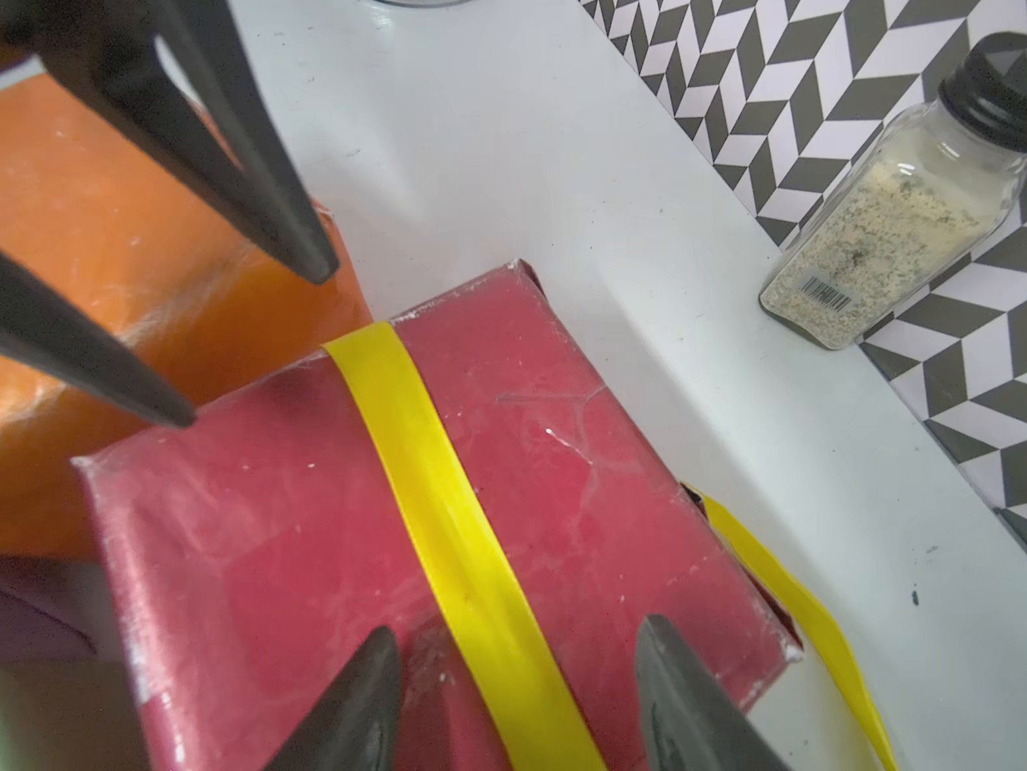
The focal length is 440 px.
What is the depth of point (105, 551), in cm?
10.4
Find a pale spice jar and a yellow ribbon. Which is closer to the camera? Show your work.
Pale spice jar: at (927, 193), depth ~ 18.5 cm
Yellow ribbon: at (487, 611), depth ~ 9.9 cm
Compare the depths: 9.9 < 18.5
Closer to the camera: yellow ribbon
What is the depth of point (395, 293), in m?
0.245
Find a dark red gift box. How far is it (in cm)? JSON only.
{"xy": [256, 543], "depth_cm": 10.6}
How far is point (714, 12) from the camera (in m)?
0.299
